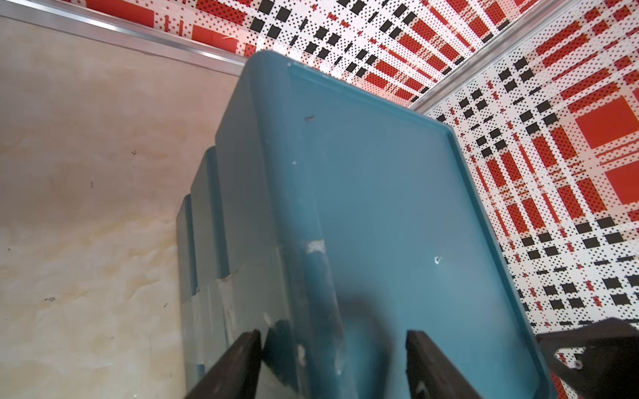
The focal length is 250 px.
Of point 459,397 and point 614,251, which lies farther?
point 614,251

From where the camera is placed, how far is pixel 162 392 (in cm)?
21.9

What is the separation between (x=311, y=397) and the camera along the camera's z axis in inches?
2.77

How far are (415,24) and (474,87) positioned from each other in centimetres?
26.9

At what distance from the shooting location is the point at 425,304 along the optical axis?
0.389 ft

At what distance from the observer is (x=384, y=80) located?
2.041ft

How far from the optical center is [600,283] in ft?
1.58

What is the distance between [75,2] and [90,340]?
0.37 metres

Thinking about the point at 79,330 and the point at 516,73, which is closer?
the point at 79,330

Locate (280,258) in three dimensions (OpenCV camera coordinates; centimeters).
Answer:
(-1.3, 1.9, 8.4)

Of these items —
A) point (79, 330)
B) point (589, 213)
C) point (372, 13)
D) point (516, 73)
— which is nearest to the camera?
point (79, 330)

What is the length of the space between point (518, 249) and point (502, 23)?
495 millimetres

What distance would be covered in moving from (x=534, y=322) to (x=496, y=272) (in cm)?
59.7

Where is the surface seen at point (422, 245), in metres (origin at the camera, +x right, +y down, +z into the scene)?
(0.058, 0.024, 0.136)

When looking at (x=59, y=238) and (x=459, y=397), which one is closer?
(x=459, y=397)

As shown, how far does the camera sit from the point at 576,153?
1.641ft

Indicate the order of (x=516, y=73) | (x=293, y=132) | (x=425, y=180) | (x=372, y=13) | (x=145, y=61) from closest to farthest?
(x=293, y=132) < (x=425, y=180) < (x=145, y=61) < (x=372, y=13) < (x=516, y=73)

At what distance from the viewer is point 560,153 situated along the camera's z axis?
1.706 feet

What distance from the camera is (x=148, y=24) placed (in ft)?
1.20

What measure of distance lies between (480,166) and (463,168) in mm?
540

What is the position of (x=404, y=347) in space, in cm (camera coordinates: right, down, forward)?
(3.5, 5.7, 9.9)

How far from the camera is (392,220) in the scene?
128 mm

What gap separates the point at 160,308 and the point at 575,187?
75.7 centimetres
